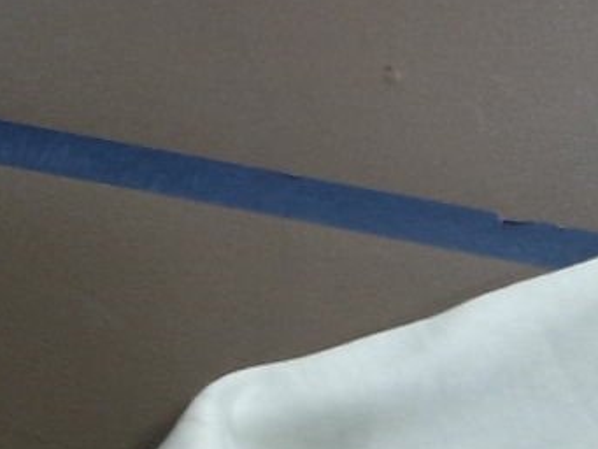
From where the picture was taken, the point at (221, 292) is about 170 millimeters away.
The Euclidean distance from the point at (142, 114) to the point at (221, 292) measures 43 millimeters.
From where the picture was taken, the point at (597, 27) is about 193 millimeters away.
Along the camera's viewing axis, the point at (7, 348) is 163 millimeters out.
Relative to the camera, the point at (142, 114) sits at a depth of 177 millimeters.
